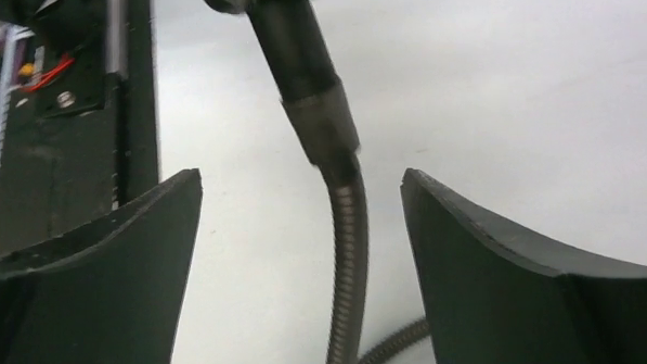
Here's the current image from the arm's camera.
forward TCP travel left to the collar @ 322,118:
14 mm.
